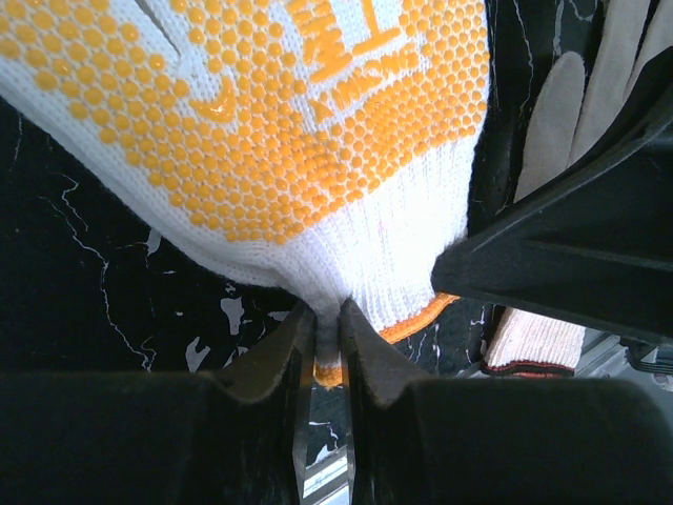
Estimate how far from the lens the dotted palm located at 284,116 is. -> 111 millimetres
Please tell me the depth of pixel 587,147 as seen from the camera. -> 199 millimetres
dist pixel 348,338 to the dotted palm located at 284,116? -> 61 millimetres
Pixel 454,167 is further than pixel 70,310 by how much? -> 30 millimetres
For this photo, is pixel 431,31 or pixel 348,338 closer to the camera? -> pixel 348,338
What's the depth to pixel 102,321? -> 118 millimetres
